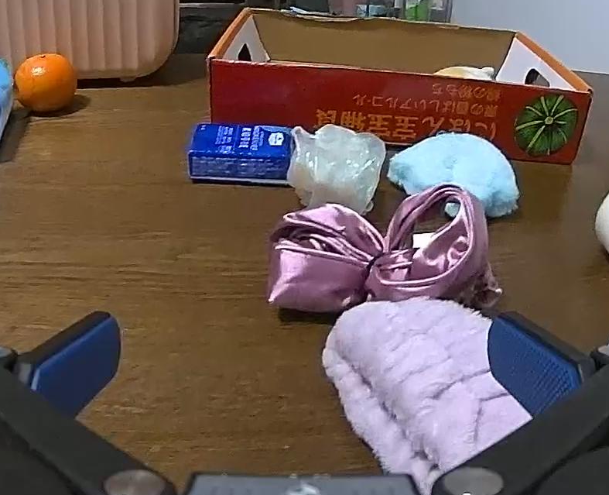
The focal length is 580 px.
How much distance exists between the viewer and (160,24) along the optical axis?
0.542 meters

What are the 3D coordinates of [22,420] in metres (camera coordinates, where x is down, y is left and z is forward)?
(0.026, 0.041, 0.075)

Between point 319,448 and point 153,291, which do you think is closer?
point 319,448

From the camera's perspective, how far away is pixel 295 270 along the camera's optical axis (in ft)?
0.925

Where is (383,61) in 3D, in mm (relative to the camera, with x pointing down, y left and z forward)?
(-213, -92, 642)

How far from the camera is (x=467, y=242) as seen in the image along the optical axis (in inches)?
9.70

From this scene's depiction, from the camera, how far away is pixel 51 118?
0.493m

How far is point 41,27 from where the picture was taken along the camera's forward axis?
0.516 metres

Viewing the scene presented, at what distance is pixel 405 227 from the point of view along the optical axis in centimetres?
27.3

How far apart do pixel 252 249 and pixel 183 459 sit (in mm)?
153

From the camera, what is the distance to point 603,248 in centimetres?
36.2

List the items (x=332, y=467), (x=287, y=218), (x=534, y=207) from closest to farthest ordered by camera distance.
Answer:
(x=332, y=467) → (x=287, y=218) → (x=534, y=207)

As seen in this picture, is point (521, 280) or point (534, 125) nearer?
point (521, 280)

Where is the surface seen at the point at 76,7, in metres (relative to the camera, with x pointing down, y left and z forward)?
(-0.234, 0.229, 0.512)

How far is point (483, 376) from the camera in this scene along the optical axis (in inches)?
8.20

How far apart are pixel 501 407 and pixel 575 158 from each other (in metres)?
0.342

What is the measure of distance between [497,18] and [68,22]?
149.6 cm

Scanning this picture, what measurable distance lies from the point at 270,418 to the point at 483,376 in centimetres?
9.1

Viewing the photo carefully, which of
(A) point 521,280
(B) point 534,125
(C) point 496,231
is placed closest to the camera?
(A) point 521,280

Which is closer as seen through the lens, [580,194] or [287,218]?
[287,218]

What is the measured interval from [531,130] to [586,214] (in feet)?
0.306

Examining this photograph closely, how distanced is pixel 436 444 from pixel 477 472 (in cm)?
12.7

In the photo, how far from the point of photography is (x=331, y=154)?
0.345 m
